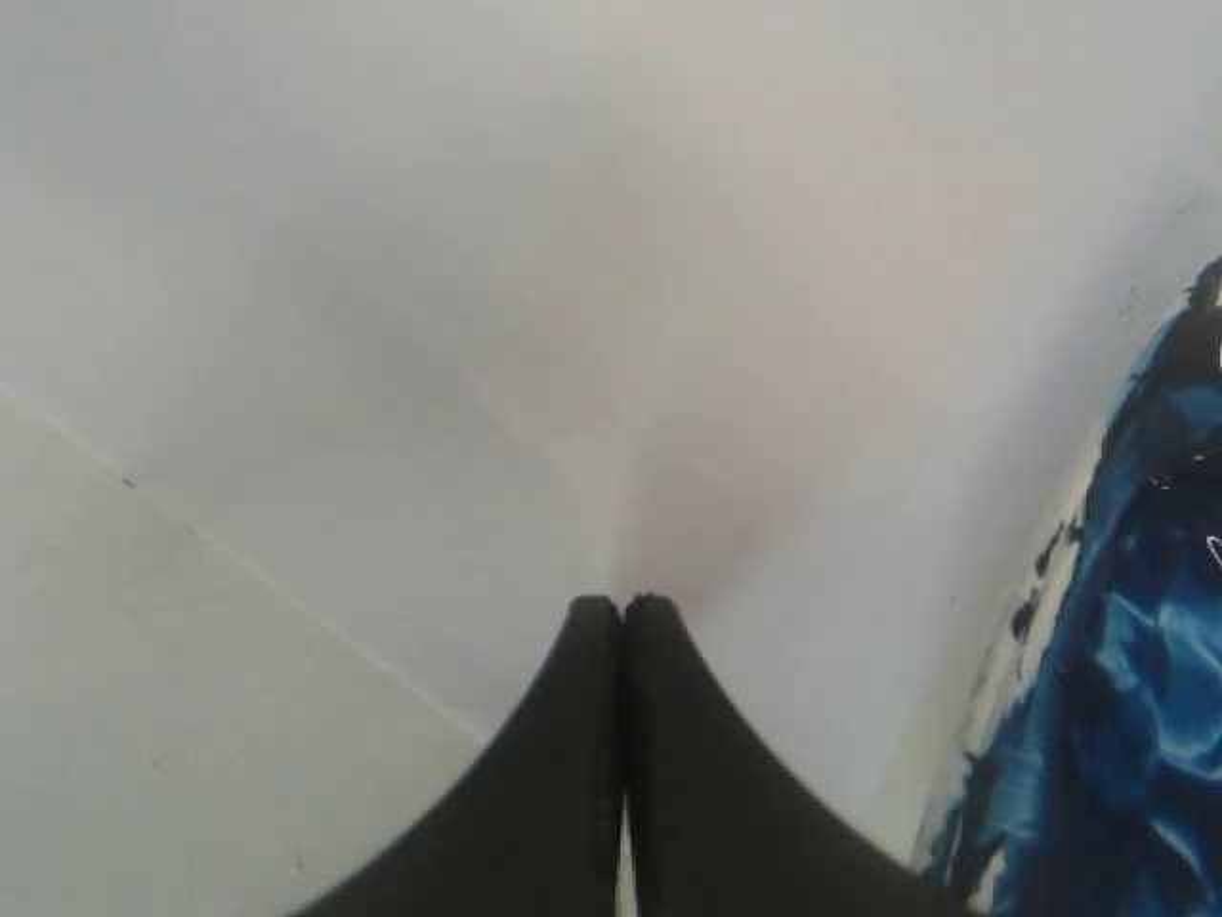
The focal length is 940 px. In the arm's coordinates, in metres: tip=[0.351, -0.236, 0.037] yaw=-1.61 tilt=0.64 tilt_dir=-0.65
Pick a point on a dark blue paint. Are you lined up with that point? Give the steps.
Dark blue paint: pixel (1096, 782)
Spot straight below the gripper: (581, 656)
Gap right in the image ≈ 0.090 m
Gap up in the image ≈ -0.023 m
Image right, in the arm's axes = (cos(yaw), sin(yaw)) = (cos(-1.61), sin(-1.61)) = (-0.039, -0.999)
Image up, in the arm's axes = (-sin(yaw), cos(yaw)) = (0.999, -0.039)
Move = gap right × image right + gap up × image up = 0.090 × (-0.039, -0.999) + (-0.023) × (0.999, -0.039) = (-0.026, -0.089) m
Goal = tip + move = (0.351, -0.236) + (-0.026, -0.089) = (0.325, -0.325) m
Distance to move = √((-0.026)² + (-0.089)²) = 0.093 m
Lined up (within 0.02 m)? 0.093 ≥ 0.02, so no
